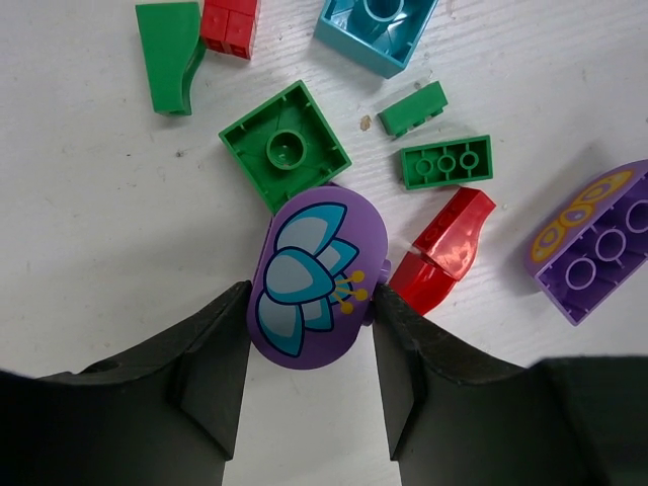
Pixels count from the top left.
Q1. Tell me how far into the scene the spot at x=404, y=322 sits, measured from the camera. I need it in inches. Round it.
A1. Depth: 4 inches.

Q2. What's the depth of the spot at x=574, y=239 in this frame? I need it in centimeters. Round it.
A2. Roughly 15 centimeters.

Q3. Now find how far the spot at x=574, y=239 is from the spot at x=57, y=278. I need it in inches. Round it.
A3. Somewhere around 8 inches.

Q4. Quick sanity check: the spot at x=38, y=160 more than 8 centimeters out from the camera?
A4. yes

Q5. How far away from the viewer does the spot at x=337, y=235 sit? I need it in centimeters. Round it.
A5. Somewhere near 13 centimeters.

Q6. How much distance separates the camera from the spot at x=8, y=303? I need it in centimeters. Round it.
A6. Estimated at 15 centimeters.

